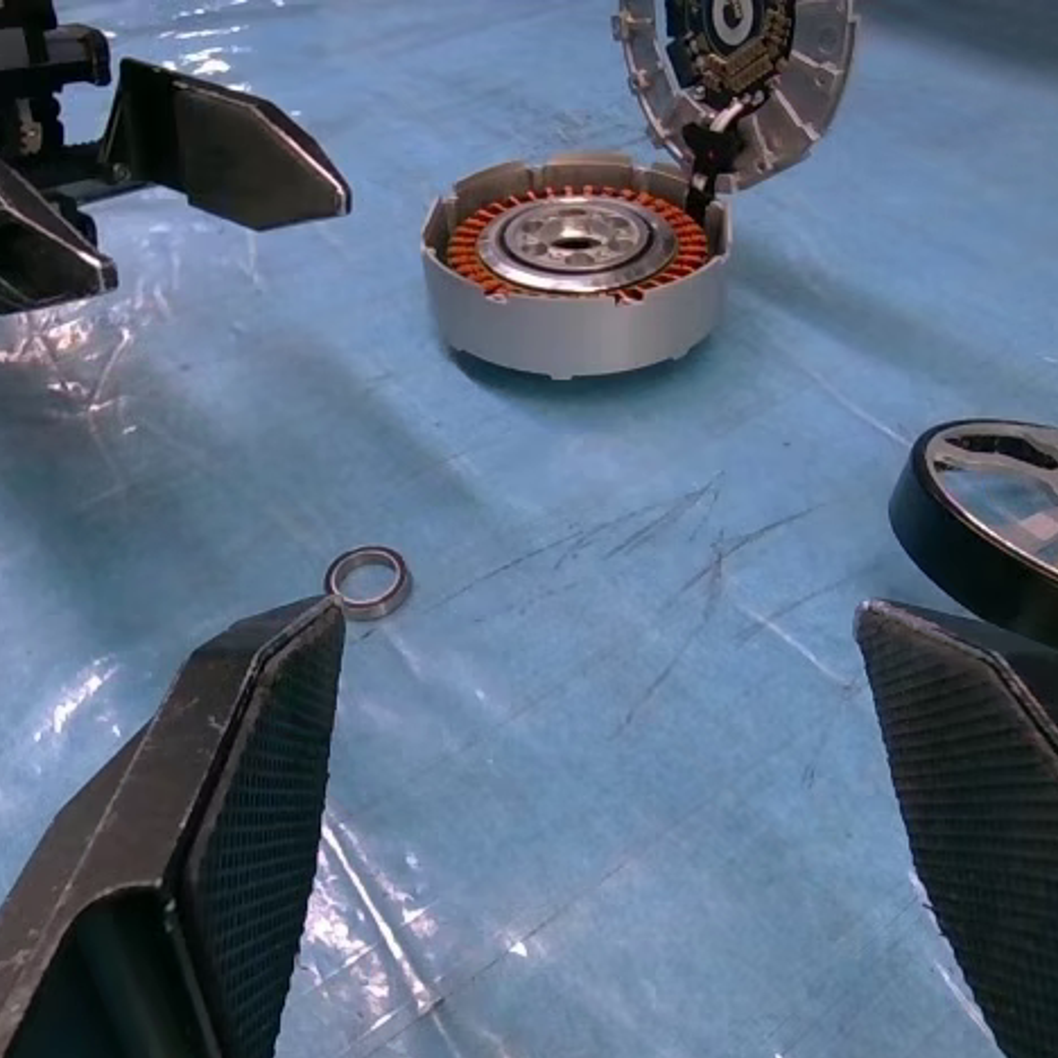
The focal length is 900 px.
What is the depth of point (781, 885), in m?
0.157
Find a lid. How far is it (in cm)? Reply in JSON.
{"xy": [760, 66], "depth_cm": 25.2}
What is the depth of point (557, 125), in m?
0.414
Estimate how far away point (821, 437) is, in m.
0.245
